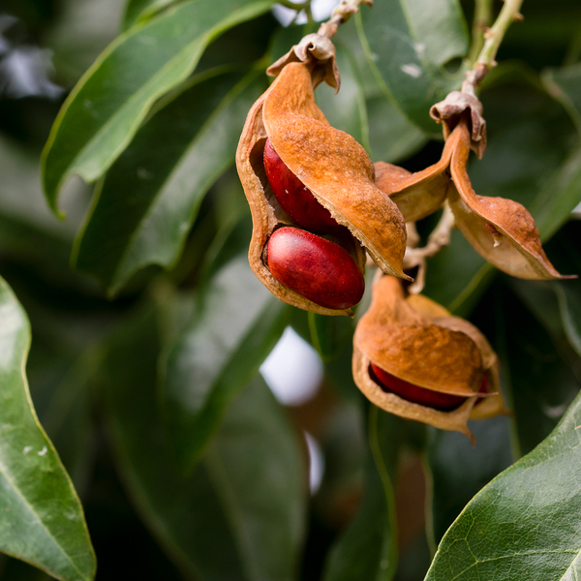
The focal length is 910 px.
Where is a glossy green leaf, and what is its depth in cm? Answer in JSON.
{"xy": [218, 348], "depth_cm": 24.0}
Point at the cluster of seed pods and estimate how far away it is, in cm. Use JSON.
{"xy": [370, 219], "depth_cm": 15.5}
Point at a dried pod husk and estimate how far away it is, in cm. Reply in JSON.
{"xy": [319, 174], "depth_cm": 15.8}
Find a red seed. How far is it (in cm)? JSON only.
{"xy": [422, 391], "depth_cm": 17.6}
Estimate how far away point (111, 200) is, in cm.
22.4
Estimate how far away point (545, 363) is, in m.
0.24
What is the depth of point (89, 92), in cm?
21.8
